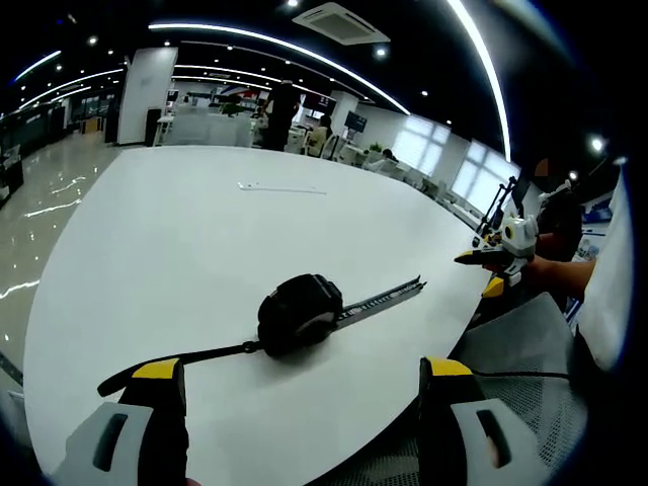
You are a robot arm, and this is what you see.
(1) Please report the distance between the lens and the point at (191, 259). Give it in centimetres. Return JSON.
Solution: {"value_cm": 28.3}
(2) The point at (397, 100) and the point at (230, 361): which one is nearer to the camera? Return JSON.
Solution: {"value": "point at (230, 361)"}
(3) What's the range from the camera to the point at (323, 153) (centimetres)? Return JSON.
Solution: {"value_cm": 343.1}
(4) How far is the point at (369, 340) from where the picture was taken (centimetres)? Return JSON.
Solution: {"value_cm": 26.7}
(5) What's the camera depth reading for the point at (414, 376) (centimetres)? Return JSON.
Solution: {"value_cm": 23.3}
(6) distance camera the point at (419, 232)
Give it in centimetres. Return JSON.
Solution: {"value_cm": 73.0}
(7) distance the point at (230, 361) and the point at (369, 340)
Give it in centimetres. Return JSON.
Solution: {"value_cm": 17.9}
